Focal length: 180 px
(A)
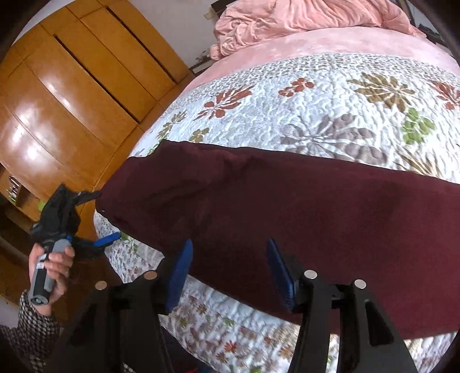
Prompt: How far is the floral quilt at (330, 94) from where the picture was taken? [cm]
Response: About 23.4 centimeters from the camera.

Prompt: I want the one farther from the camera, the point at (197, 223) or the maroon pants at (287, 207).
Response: The point at (197, 223) is the farther one.

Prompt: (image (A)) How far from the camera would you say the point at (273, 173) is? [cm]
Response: 20.0 centimeters, roughly.

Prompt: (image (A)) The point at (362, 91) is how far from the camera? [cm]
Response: About 20.0 centimeters from the camera.

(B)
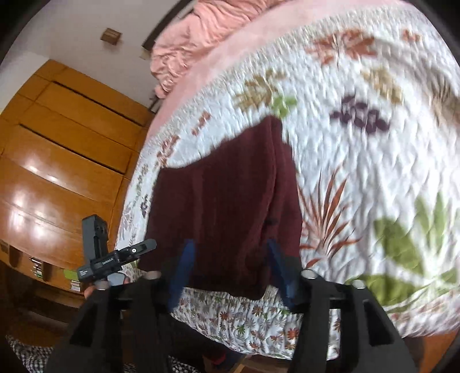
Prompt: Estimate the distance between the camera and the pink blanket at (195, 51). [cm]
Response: Roughly 88.8 centimeters.

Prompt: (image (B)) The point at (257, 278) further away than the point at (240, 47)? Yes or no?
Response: No

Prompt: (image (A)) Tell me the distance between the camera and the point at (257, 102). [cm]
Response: I'd say 33.0 centimeters.

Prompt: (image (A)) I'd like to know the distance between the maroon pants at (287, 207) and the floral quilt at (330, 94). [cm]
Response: I'd say 22.9 centimeters.

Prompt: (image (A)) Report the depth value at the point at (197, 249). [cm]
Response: It's roughly 20.1 centimeters from the lens.

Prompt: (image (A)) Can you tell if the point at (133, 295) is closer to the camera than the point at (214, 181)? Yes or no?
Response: Yes

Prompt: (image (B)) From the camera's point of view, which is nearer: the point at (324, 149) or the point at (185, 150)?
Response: The point at (324, 149), it seems.

